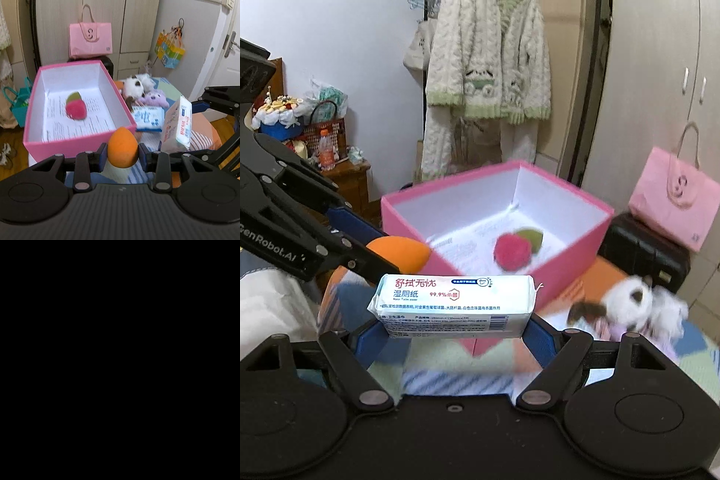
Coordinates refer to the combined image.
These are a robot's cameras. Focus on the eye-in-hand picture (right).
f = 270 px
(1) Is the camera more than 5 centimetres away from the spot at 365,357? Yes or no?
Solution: Yes.
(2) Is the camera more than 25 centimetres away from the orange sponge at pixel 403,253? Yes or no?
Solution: No.
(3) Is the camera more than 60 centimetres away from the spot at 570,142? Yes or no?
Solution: Yes.
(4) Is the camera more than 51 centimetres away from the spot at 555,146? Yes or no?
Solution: Yes.
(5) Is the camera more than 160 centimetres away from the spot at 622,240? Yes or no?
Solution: No.
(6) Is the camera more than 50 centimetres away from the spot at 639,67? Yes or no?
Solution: Yes.
